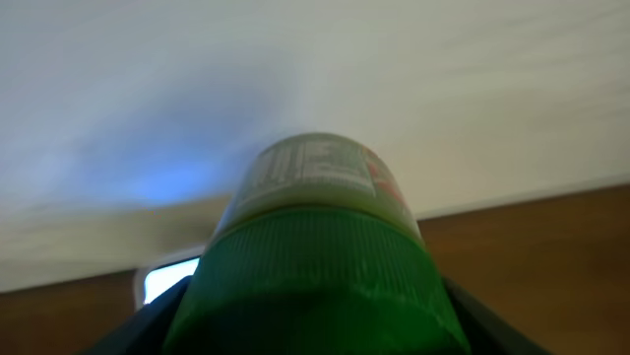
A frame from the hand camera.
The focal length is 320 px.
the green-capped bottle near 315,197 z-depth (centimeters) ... 7.9
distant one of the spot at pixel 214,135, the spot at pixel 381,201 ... spot at pixel 214,135
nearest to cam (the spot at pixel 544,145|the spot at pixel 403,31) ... spot at pixel 403,31
